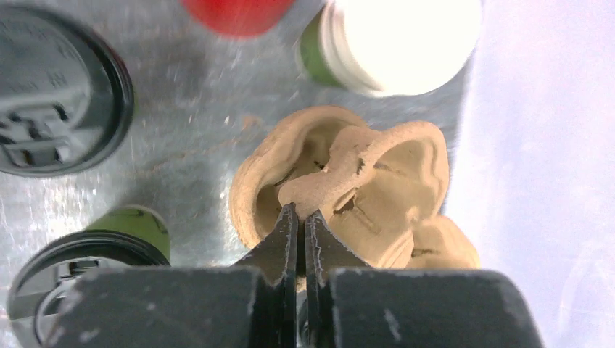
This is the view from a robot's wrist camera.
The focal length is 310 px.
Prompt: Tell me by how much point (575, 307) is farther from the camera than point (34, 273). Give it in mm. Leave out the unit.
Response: 134

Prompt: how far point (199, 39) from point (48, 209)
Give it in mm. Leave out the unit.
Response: 199

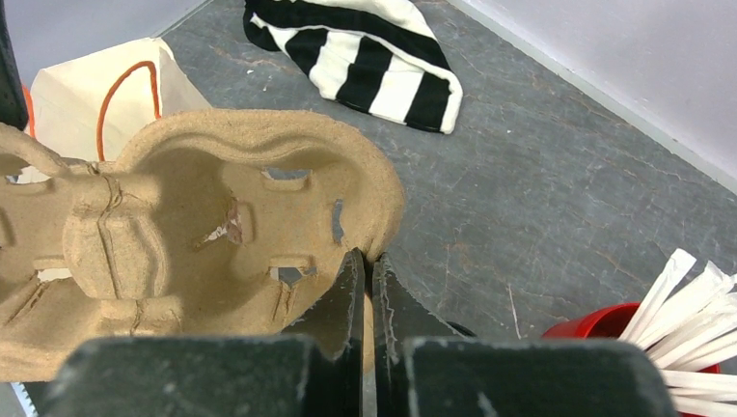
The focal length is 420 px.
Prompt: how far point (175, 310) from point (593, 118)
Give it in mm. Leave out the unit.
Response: 603

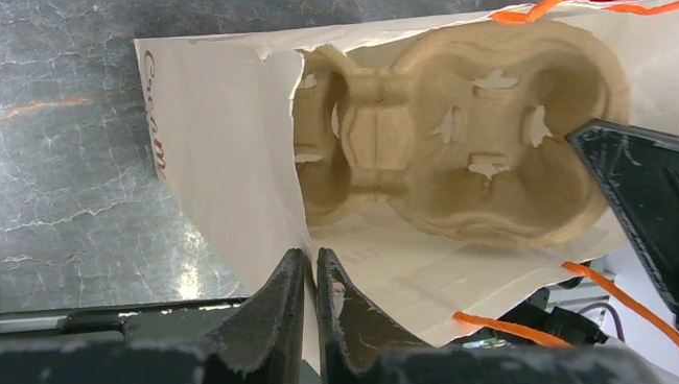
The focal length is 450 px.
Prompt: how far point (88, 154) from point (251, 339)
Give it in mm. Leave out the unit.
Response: 311

